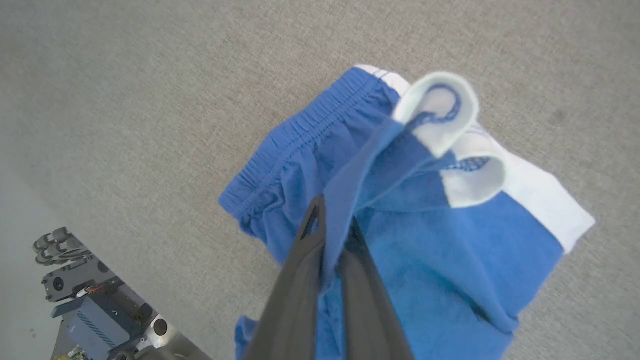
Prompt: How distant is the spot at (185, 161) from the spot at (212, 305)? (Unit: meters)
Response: approx 0.103 meters

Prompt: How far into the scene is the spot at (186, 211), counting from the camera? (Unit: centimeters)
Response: That's 17.5 centimeters.

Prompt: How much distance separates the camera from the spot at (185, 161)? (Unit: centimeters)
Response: Its depth is about 17.4 centimeters.

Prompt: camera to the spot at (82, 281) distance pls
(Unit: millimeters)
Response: Roughly 410 millimeters from the viewpoint.

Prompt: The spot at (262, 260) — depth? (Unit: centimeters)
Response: 16.5 centimeters or so.

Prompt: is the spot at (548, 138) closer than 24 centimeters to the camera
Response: yes

